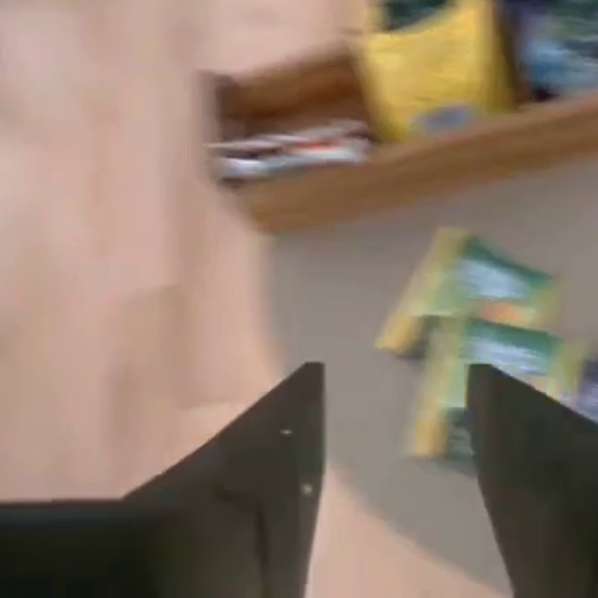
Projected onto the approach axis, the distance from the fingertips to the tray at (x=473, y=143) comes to 202 millimeters.
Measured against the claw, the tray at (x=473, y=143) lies right.
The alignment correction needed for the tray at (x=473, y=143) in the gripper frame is 53 millimeters to the right and 27 millimeters up.
